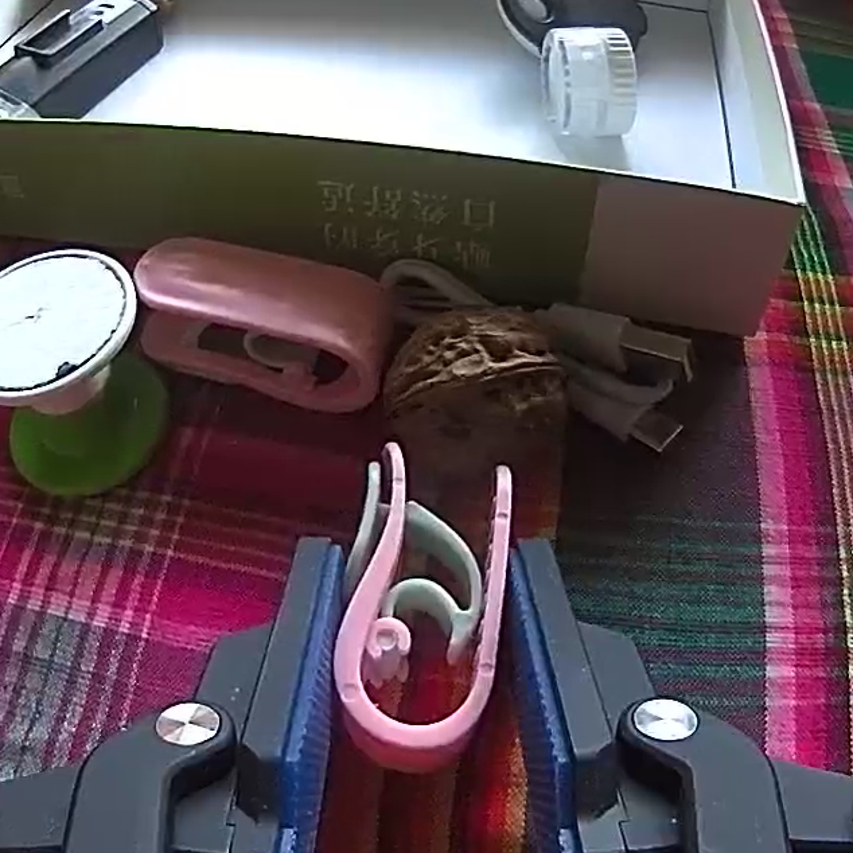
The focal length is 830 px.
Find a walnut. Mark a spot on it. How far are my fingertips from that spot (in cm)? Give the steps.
Where the fingertips would meet: pixel (420, 585), depth ≈ 12.9 cm
Walnut: pixel (475, 392), depth ≈ 12.7 cm
Forward = object depth - fingertip depth = 12.7 - 12.9 = -0.2 cm
Right of the fingertips ≈ 0.8 cm
Down from the fingertips ≈ -3.1 cm
Total distance = √(forward² + right² + down²) = √((-0.2)² + 0.8² + (-3.1)²) = 3.2 cm
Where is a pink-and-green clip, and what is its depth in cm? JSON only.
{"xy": [378, 598], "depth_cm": 11.2}
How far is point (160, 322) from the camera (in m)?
0.150
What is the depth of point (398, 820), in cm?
10.5
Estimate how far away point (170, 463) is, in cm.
14.5
